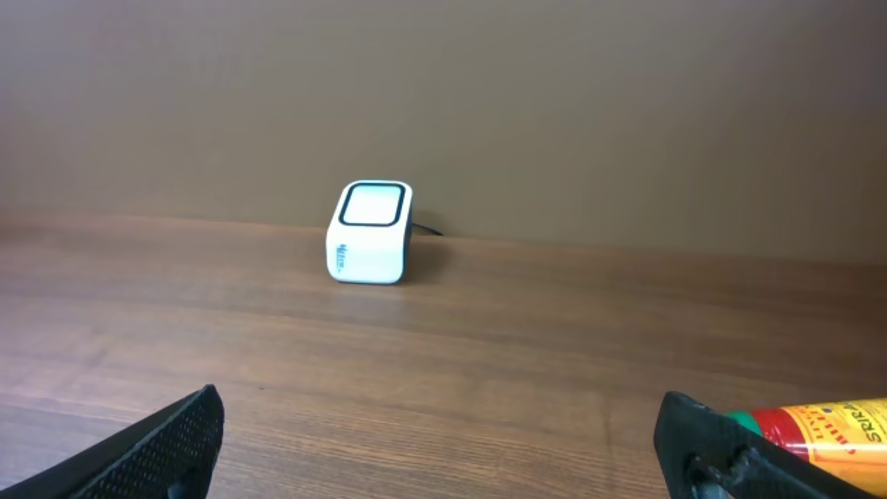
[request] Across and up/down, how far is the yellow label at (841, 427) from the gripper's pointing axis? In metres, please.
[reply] 0.240 to the right, then 0.137 down
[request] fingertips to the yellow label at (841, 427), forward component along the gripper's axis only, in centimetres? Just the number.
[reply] 12.8
